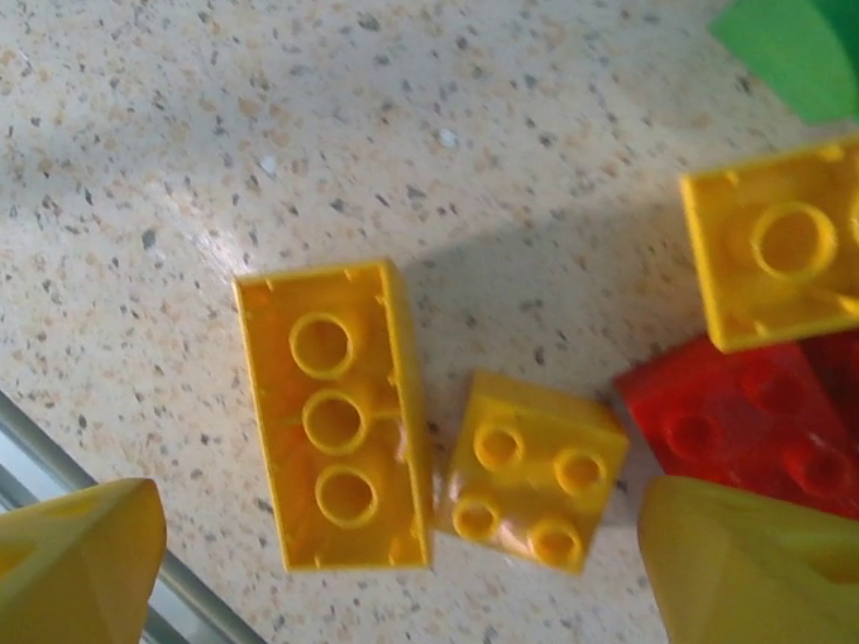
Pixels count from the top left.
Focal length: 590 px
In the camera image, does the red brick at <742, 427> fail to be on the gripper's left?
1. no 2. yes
2.
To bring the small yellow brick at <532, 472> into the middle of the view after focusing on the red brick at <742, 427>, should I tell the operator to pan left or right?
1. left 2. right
1.
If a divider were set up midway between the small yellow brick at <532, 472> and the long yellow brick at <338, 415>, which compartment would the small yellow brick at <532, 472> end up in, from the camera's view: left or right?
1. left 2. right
2.
